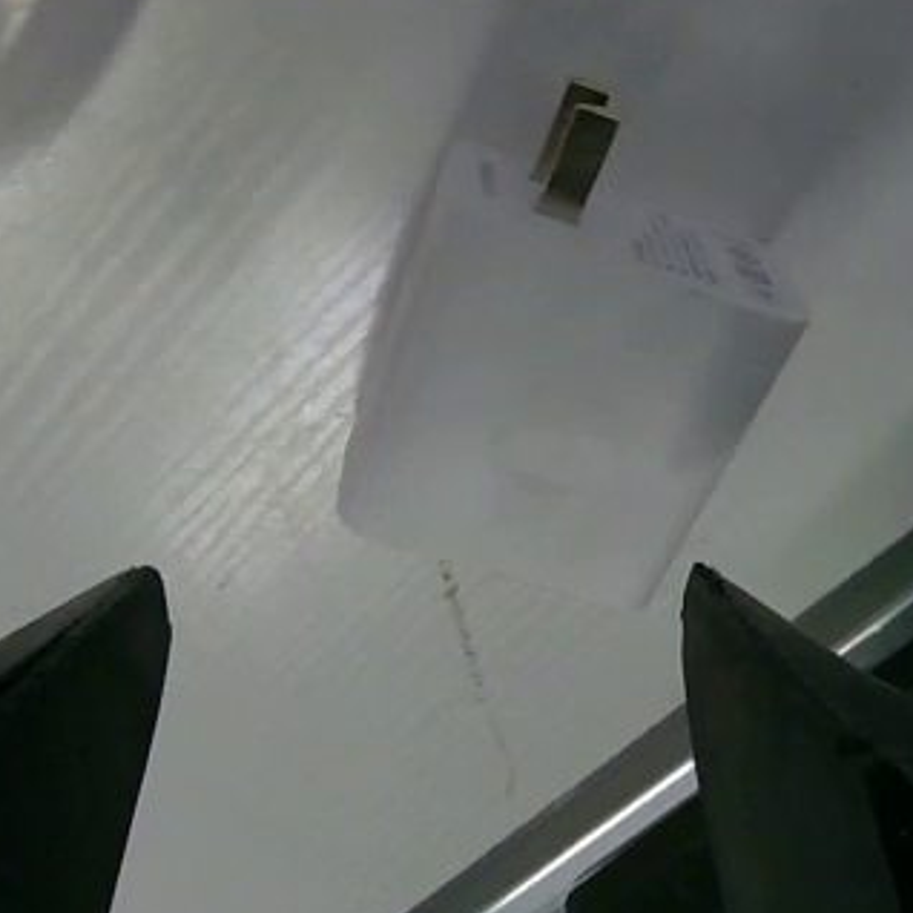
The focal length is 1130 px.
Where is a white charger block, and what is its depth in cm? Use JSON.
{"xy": [567, 380], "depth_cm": 15.8}
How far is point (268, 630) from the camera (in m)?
0.23
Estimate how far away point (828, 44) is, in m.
0.16
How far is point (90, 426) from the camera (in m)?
0.20
